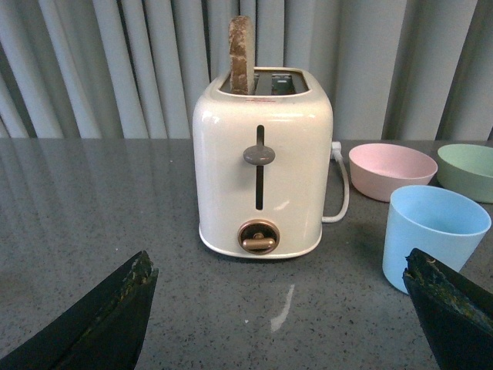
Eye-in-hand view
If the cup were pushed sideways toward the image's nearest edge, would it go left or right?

right

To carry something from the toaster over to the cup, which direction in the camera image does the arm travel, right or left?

right

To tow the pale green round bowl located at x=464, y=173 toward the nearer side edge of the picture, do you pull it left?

no

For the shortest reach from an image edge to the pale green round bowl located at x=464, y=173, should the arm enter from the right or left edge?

right

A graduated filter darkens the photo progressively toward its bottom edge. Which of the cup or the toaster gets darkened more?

the cup

